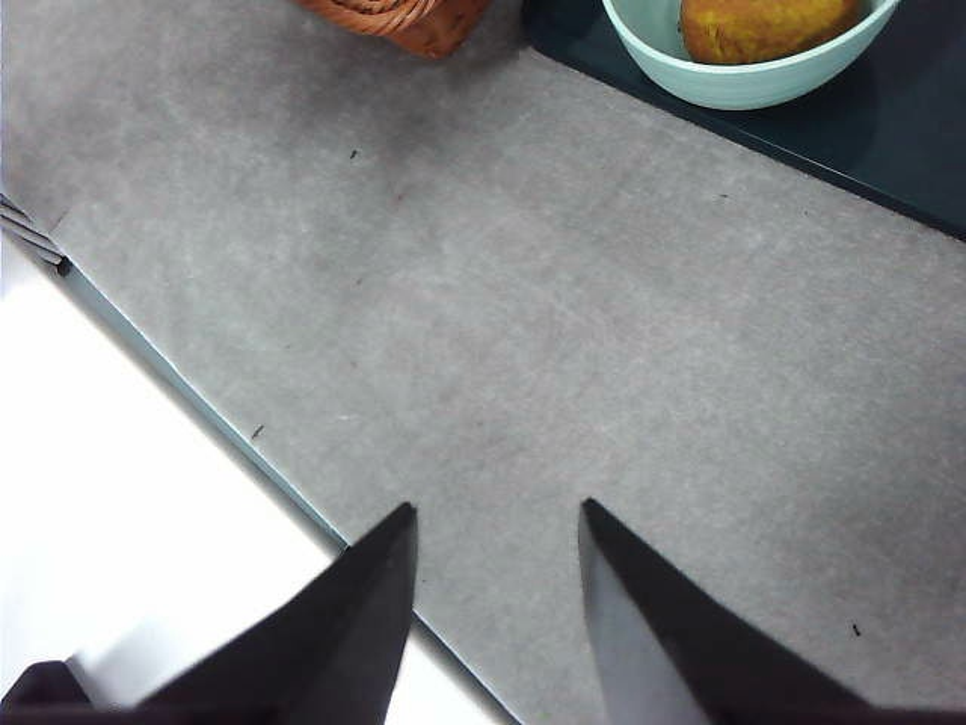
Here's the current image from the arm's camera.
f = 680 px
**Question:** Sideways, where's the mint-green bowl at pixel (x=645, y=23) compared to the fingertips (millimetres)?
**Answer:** 65 mm to the right

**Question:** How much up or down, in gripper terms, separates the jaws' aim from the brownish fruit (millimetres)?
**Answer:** 96 mm up

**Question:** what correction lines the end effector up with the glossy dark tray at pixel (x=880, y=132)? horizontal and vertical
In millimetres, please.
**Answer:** 159 mm to the right; 58 mm up

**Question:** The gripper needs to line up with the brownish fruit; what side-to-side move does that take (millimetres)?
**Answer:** 92 mm to the right

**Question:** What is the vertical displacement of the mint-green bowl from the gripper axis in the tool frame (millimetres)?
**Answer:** 101 mm up

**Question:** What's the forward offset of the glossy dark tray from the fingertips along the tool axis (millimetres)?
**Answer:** approx. 194 mm

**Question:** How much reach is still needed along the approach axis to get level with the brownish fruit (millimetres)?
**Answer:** approx. 199 mm

